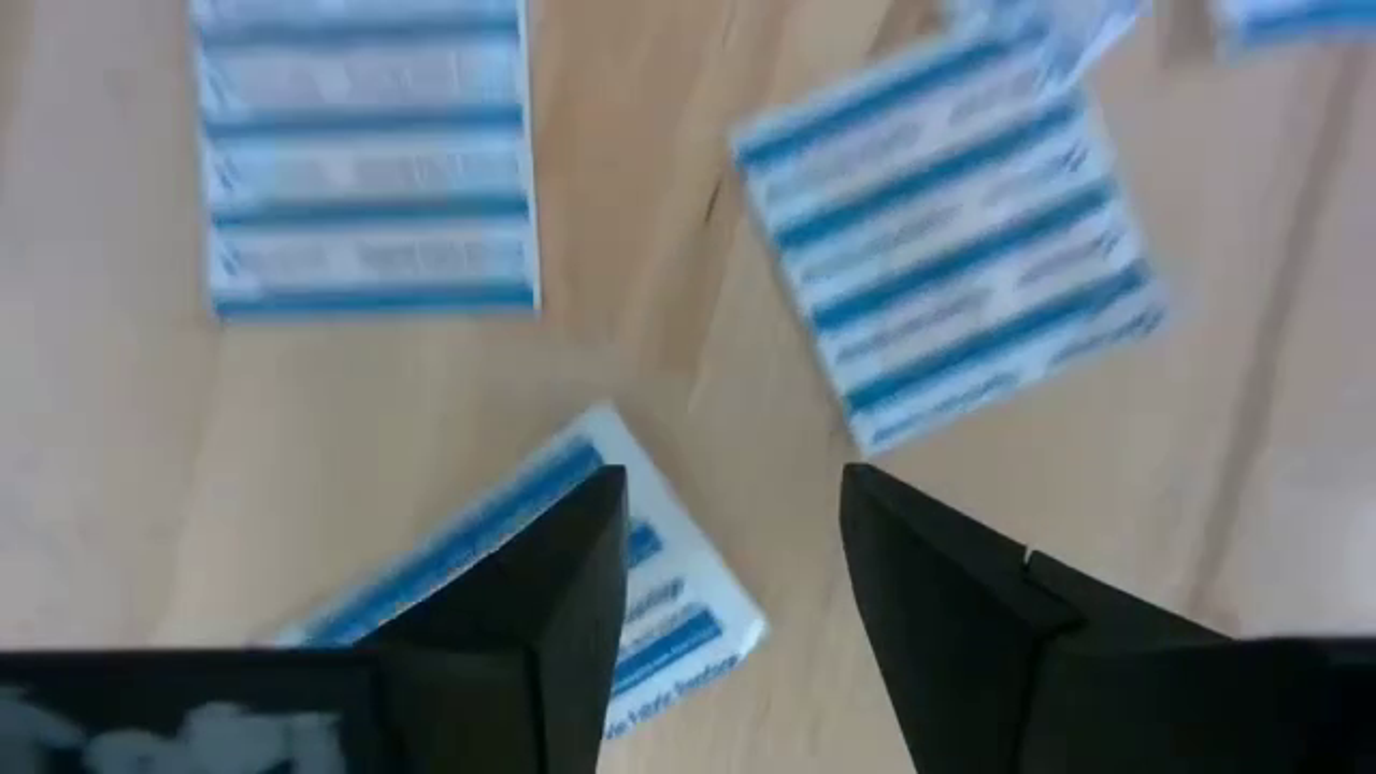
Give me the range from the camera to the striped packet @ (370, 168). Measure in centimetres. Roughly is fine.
13 centimetres
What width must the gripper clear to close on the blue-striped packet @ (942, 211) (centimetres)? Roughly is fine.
6 centimetres
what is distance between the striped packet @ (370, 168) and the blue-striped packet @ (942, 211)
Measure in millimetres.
104 millimetres
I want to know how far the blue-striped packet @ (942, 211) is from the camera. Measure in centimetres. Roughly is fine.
13 centimetres
